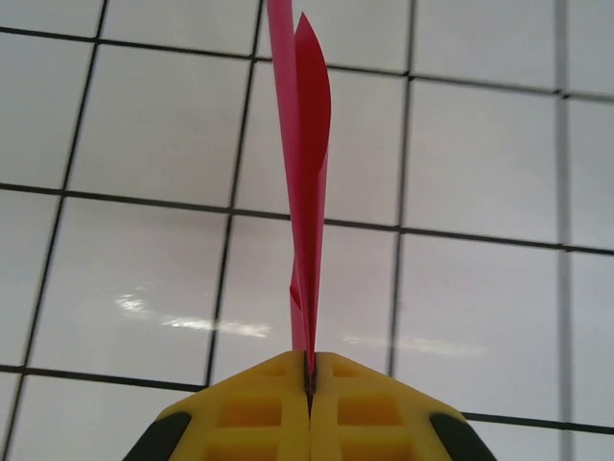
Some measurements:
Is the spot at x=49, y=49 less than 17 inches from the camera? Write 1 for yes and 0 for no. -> 1
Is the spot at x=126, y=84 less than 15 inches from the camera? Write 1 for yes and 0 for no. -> 1
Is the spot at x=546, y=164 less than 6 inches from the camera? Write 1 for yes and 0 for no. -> 0
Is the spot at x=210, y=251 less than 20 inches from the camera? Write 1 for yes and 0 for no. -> 1
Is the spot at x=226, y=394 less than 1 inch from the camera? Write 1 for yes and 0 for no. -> 0
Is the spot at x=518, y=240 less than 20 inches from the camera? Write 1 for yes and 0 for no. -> 1
